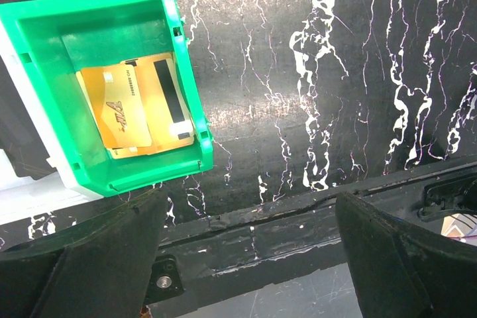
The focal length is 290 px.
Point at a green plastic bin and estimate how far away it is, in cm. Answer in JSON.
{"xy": [71, 36], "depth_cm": 27.1}
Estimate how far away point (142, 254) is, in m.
0.12
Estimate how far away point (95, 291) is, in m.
0.08
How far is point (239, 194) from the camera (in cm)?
38.6
